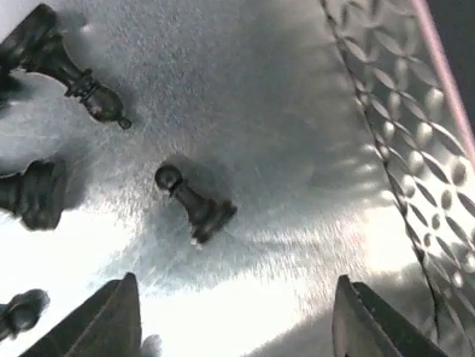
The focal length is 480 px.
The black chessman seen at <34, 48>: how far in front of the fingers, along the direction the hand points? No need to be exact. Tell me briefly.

0.04 meters along the approach axis.

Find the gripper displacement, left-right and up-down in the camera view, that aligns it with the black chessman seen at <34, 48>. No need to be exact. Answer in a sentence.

Jog 0.05 meters left and 0.04 meters up.

